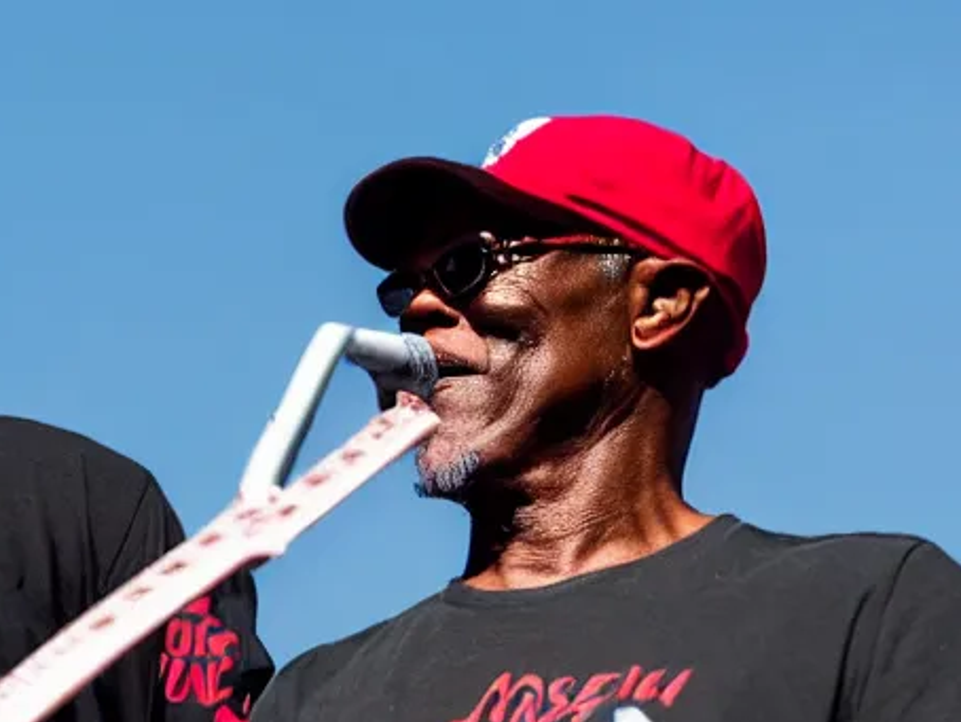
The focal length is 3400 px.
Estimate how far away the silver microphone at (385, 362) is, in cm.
525.8
